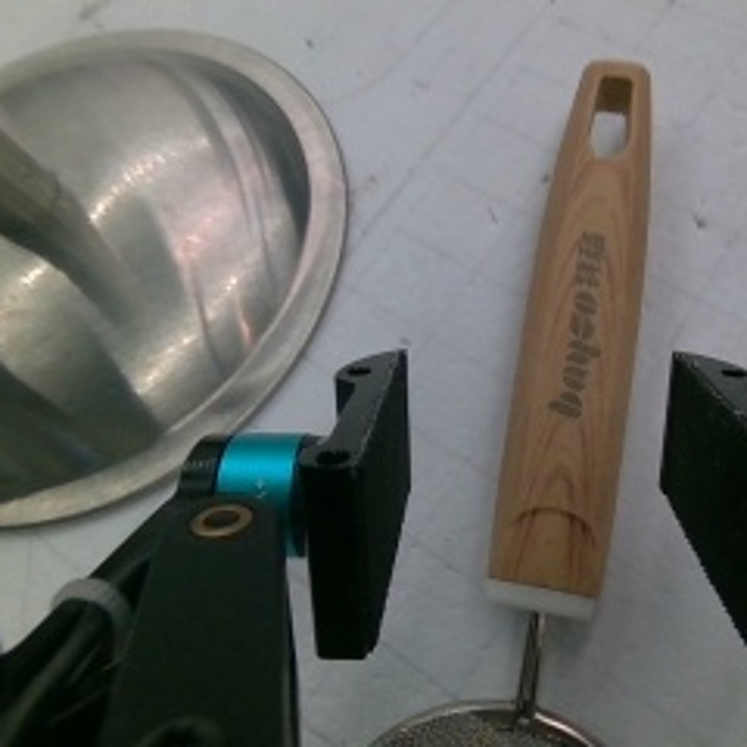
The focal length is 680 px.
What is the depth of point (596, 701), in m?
0.13
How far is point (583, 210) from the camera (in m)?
0.14
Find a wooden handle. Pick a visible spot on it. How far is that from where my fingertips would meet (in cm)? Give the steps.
Where the fingertips would meet: at (530, 418), depth ≈ 11.4 cm
Wooden handle: at (586, 297), depth ≈ 13.5 cm
Forward = object depth - fingertip depth = 13.5 - 11.4 = 2.1 cm
Right of the fingertips ≈ 1.3 cm
Down from the fingertips ≈ -2.3 cm
Distance = √(forward² + right² + down²) = √(2.1² + 1.3² + (-2.3)²) = 3.4 cm
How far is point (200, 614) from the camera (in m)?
0.05
